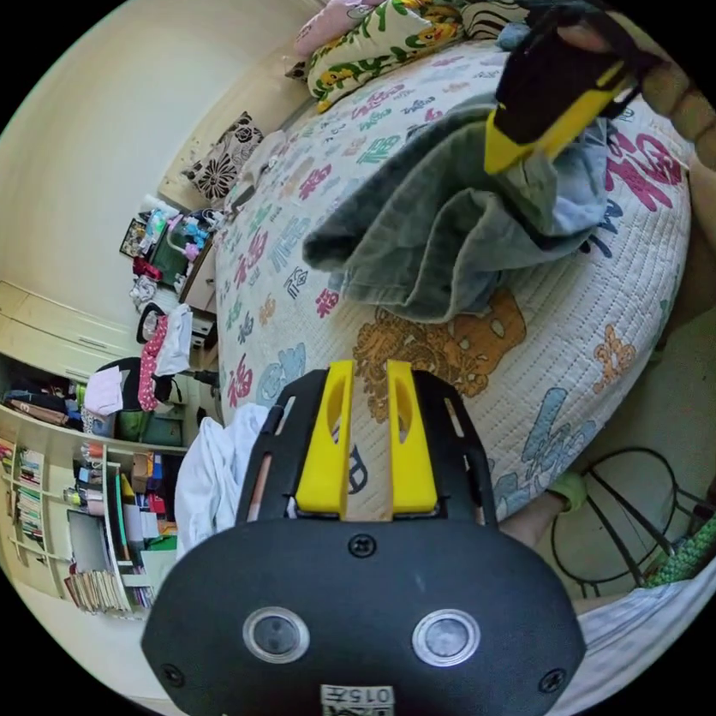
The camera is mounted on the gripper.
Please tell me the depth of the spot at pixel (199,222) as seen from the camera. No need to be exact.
It's about 159 centimetres away.
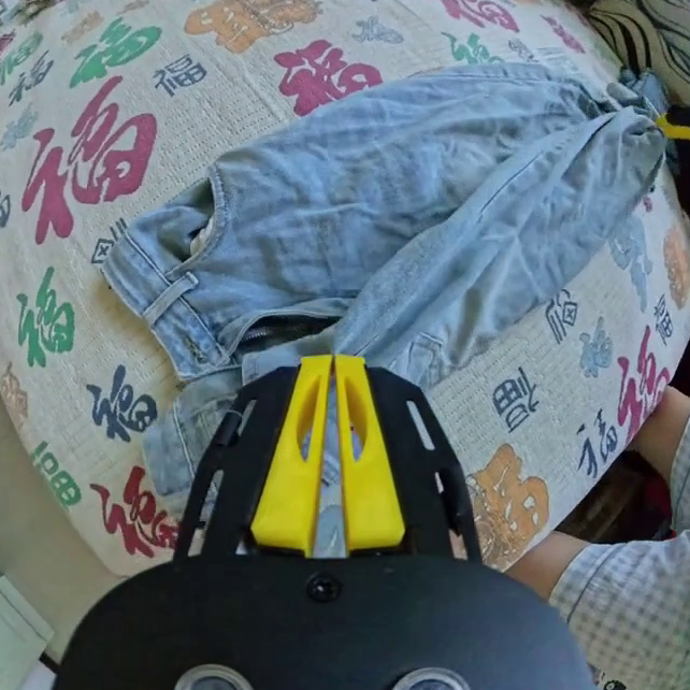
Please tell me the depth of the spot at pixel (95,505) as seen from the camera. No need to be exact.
It's about 29 centimetres away.
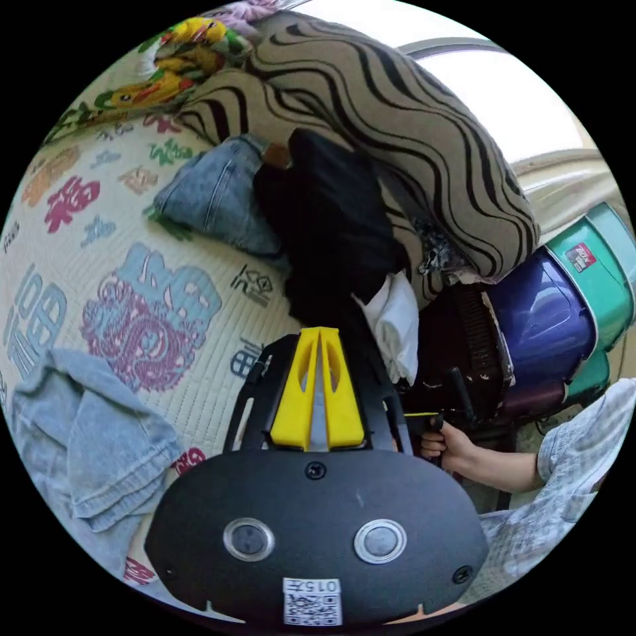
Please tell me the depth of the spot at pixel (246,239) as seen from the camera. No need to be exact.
It's about 32 centimetres away.
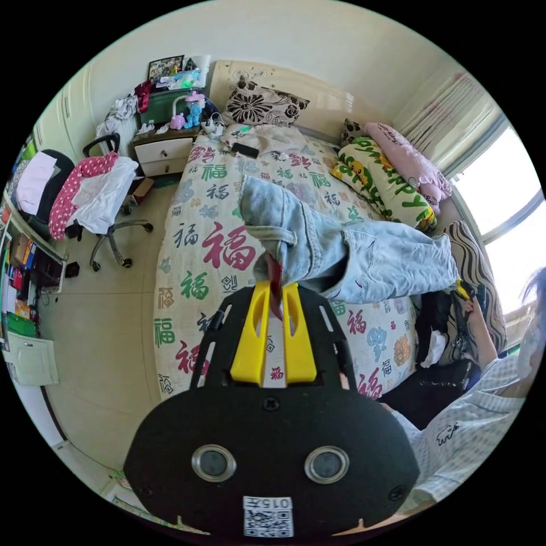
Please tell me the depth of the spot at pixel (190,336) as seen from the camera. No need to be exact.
It's about 55 centimetres away.
